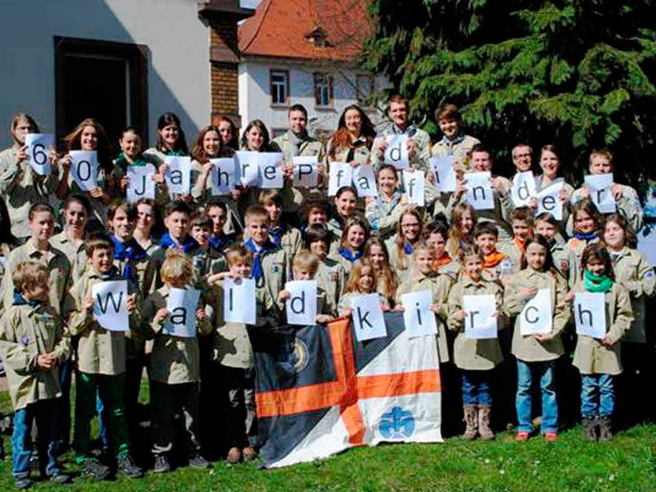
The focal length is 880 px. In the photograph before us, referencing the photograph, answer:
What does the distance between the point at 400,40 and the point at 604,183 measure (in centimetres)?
437

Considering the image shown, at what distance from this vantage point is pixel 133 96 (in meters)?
13.3

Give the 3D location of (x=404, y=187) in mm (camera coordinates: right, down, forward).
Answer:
(754, -575, 8671)

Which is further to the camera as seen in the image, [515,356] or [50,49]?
[50,49]

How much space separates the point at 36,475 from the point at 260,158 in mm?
3543

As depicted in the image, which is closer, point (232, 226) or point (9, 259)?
point (9, 259)

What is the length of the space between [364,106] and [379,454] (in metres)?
8.00

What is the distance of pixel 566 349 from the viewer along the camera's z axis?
8.00 m

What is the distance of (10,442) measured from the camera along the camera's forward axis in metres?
7.72

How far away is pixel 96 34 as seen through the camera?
12.9m

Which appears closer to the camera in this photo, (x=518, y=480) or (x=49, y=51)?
(x=518, y=480)

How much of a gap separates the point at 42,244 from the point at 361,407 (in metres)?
2.94

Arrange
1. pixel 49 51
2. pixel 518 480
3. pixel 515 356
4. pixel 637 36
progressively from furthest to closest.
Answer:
pixel 49 51 → pixel 637 36 → pixel 515 356 → pixel 518 480

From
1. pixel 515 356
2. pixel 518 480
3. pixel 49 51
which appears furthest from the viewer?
pixel 49 51

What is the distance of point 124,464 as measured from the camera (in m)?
6.71

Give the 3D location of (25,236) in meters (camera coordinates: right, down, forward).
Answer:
(-2.72, -0.09, 7.91)

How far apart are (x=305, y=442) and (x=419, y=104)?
17.4 ft

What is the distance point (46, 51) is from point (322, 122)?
32801 mm

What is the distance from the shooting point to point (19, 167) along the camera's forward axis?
776 centimetres

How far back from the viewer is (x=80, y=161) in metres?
7.88

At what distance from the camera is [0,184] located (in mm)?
7760

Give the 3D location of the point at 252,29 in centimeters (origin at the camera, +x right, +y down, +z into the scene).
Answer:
(-432, -1238, 5048)

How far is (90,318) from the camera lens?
6.50 metres
